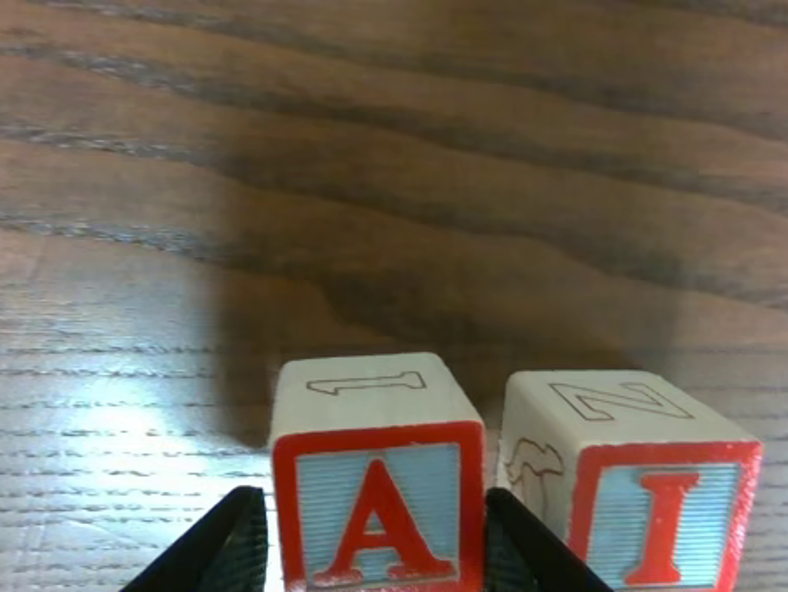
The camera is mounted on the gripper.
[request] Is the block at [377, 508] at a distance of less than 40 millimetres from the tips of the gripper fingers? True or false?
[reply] True.
